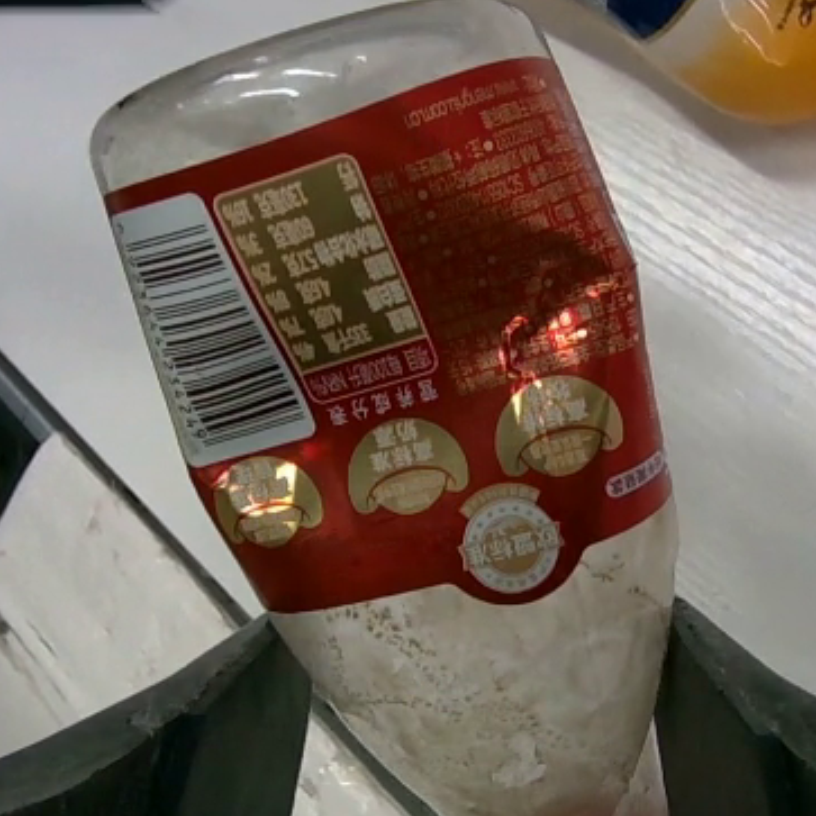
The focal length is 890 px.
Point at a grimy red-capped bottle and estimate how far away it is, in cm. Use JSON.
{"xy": [378, 259], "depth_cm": 9.6}
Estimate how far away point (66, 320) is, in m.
0.39
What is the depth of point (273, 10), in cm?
34.5
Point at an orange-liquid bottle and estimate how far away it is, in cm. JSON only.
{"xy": [776, 41], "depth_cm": 21.5}
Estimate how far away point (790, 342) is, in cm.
25.9
